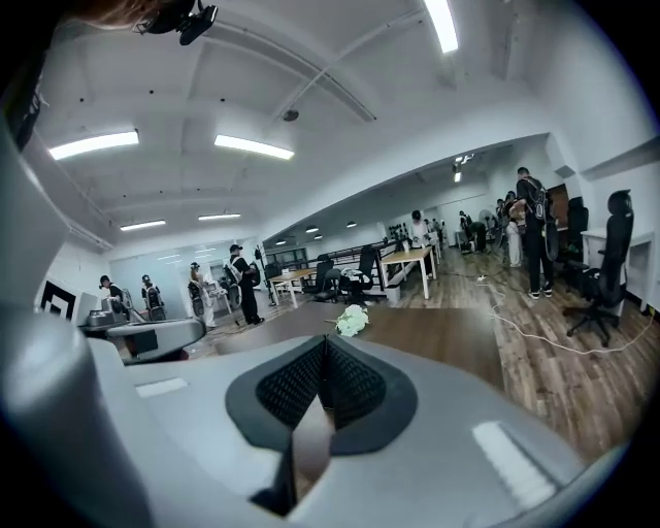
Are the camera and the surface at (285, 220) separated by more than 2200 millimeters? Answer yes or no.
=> yes
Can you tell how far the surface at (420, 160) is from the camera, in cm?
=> 209.6
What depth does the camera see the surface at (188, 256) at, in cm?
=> 422.2
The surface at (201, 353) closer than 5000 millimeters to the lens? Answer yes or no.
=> yes
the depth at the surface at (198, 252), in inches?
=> 176.5
